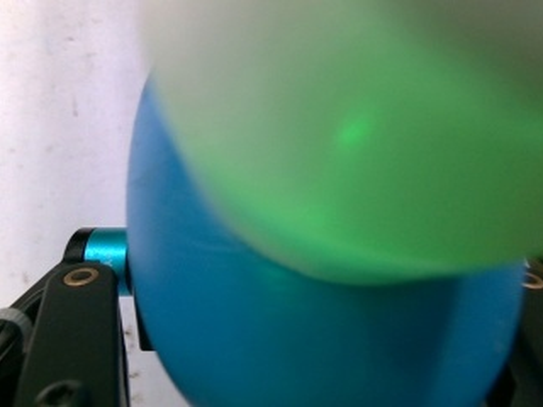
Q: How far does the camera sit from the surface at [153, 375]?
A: 18 cm
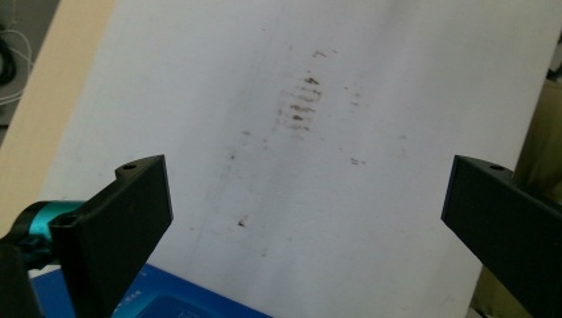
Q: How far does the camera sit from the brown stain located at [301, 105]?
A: 32 cm
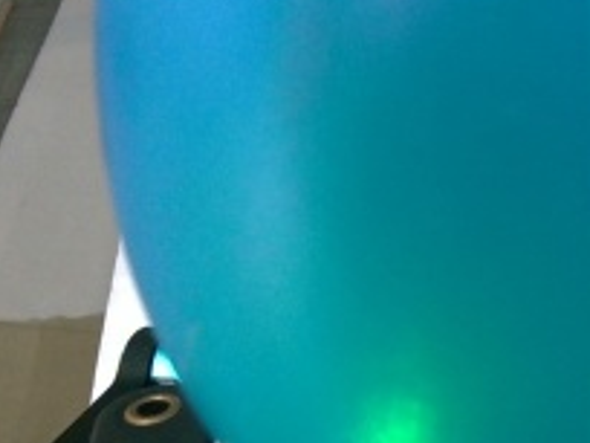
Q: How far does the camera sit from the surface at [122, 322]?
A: 27 cm
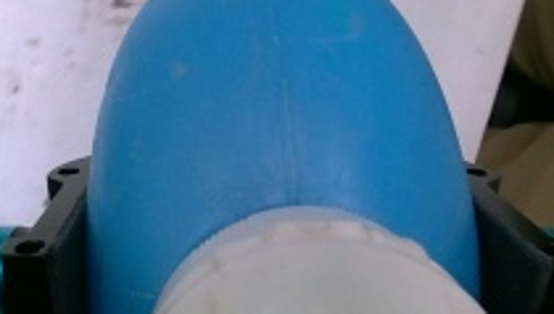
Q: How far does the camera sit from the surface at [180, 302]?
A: 6 cm
